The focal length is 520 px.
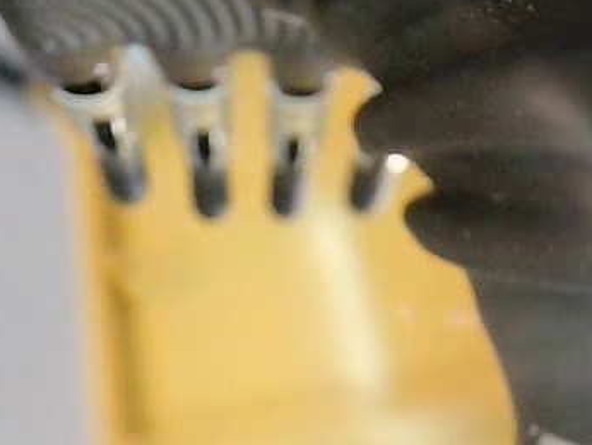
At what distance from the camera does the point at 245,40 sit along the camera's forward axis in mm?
94

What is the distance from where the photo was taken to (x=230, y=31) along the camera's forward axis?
92 millimetres

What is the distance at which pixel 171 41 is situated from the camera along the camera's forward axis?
9.4 cm

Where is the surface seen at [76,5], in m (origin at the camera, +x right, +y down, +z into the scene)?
(-0.035, -0.034, 0.085)

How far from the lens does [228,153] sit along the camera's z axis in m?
0.140

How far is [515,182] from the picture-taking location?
0.236 feet

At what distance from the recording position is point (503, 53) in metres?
0.064

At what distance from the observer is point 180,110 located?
117 mm

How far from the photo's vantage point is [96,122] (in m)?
0.118

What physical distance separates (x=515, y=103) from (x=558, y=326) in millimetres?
34

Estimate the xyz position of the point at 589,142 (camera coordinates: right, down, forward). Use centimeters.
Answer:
(3.2, -0.8, 6.5)

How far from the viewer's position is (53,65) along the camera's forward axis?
101 millimetres

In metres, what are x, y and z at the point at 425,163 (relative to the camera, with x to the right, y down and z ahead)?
(0.018, -0.008, 0.081)
